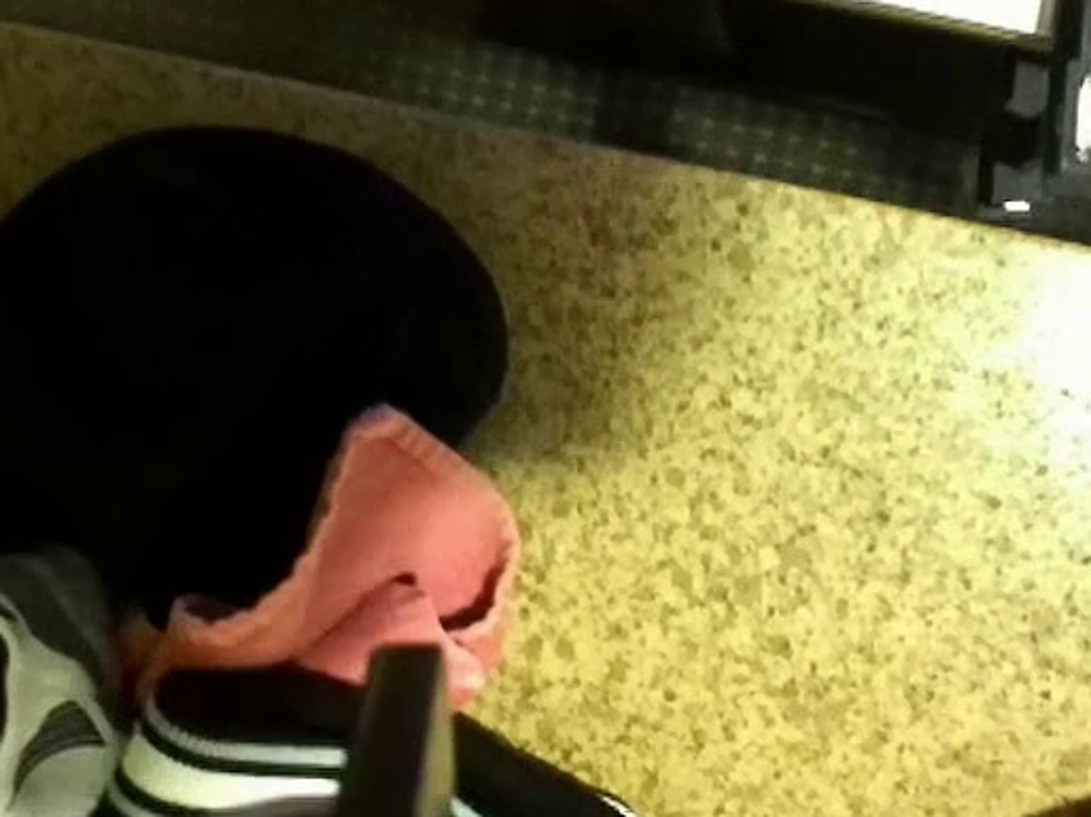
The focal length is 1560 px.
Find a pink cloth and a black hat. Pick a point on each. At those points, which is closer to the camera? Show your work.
Pink cloth: pixel (412, 552), depth: about 50.0 cm
Black hat: pixel (223, 291), depth: about 45.0 cm
Comparison: 45.0 < 50.0
Closer: black hat
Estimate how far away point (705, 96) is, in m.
1.269
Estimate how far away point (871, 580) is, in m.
0.515
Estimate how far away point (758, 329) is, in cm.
50.4
